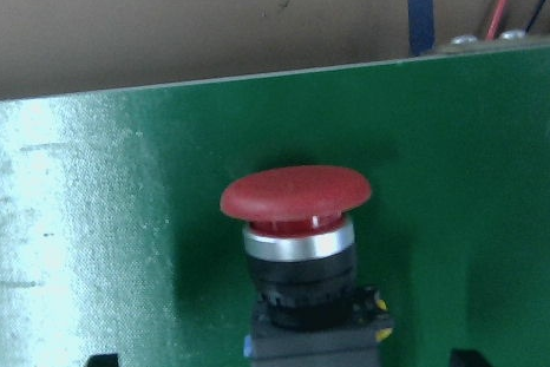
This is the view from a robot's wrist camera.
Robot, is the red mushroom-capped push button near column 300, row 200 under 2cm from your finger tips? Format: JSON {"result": false}
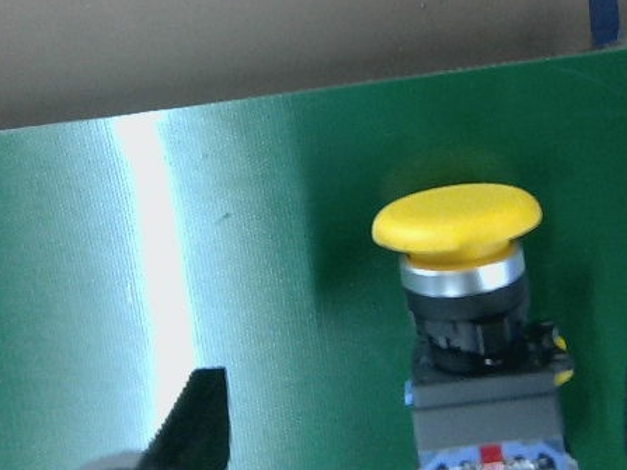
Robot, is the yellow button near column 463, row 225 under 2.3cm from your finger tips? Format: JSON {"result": false}
